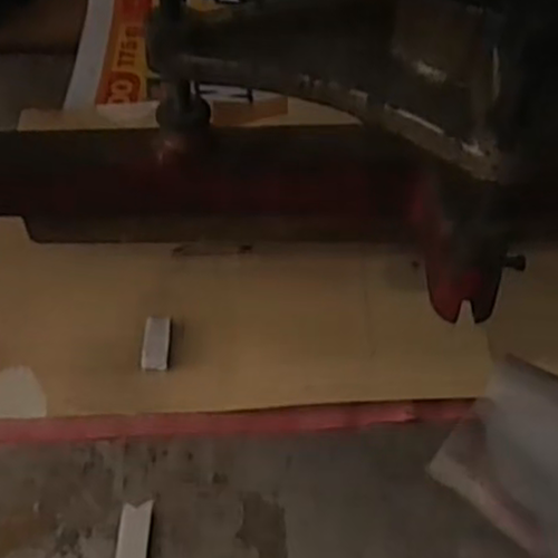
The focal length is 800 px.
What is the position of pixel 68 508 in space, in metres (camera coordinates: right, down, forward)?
(-0.088, 0.096, 0.335)

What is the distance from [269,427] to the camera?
36.2 centimetres

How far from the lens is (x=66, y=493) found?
33.9 cm

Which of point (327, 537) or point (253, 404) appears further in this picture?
point (253, 404)

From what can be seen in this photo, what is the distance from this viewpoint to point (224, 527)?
0.328 m

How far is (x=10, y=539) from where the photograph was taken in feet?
1.068

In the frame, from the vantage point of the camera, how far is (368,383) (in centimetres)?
37.4

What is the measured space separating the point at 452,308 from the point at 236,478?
118mm

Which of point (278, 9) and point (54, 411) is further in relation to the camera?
point (54, 411)

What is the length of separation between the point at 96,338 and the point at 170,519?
4.04 inches

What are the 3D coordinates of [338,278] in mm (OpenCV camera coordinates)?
(31, 0, 419)

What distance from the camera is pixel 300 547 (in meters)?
0.322

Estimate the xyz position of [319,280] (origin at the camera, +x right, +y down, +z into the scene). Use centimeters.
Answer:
(2.1, 0.1, 41.8)

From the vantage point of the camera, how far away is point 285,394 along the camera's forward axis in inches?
14.63

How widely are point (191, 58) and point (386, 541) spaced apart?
20.9 cm

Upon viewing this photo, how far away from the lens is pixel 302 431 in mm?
361

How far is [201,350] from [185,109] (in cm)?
11.4

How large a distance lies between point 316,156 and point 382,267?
8.6cm

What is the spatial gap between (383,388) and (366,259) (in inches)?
3.21

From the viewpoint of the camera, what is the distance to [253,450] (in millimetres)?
354
